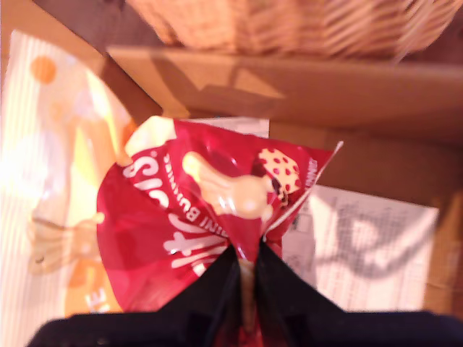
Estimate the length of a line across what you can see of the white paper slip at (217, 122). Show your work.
Actual size: about 5.8 cm
Edges: (189, 120), (269, 128)
Apparent size = sqrt((269 - 189)^2 + (128 - 120)^2) = 80 px
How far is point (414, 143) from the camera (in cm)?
19.1
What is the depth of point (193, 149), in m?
0.125
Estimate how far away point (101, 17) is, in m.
0.284
